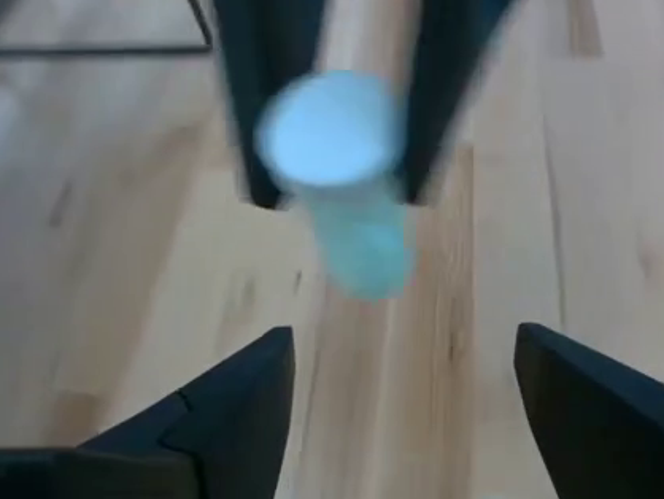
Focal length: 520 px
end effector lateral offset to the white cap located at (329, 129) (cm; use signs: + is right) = -1.6
